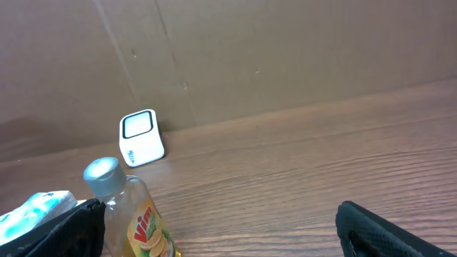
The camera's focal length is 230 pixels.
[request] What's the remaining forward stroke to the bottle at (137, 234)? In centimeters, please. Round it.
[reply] 9 centimeters
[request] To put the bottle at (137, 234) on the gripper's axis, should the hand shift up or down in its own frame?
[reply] down
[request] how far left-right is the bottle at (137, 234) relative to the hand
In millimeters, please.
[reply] left 86 millimeters
